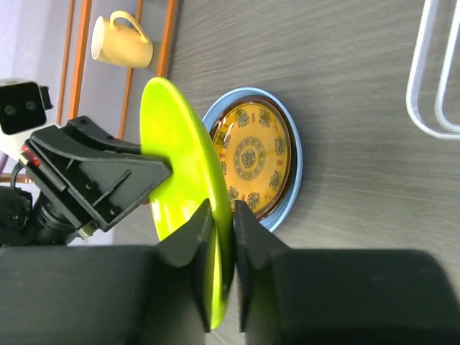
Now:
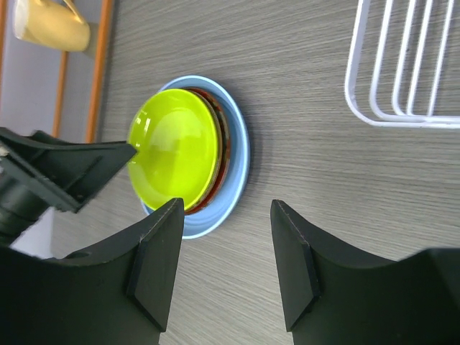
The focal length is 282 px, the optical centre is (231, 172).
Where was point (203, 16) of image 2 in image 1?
[258, 31]
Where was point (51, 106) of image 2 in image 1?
[117, 116]
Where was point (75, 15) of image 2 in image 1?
[141, 35]
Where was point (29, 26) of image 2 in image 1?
[103, 48]
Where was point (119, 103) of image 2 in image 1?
hidden
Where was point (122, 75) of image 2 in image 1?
[180, 87]
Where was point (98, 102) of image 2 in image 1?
hidden
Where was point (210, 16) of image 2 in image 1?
[265, 30]
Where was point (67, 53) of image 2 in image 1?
[132, 69]
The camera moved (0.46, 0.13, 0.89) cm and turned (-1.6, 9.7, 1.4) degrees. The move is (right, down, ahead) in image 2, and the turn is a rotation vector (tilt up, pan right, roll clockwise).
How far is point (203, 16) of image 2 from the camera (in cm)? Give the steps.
Match in image 1: (258, 31)
Lens distortion: small
Corrected for the turn = (258, 31) rotated by (1.6, -9.7, -1.4) degrees = (207, 21)
Shift in y = 21 − 16 = 5 px, too small to triangulate
Depth ≈ 36.2 cm
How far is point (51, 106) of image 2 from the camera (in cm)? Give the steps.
Match in image 1: (117, 116)
Lens distortion: small
Corrected for the turn = (117, 116) rotated by (1.6, -9.7, -1.4) degrees = (54, 106)
Shift in x = 54 − 51 = 3 px, too small to triangulate
Depth ≈ 62.5 cm
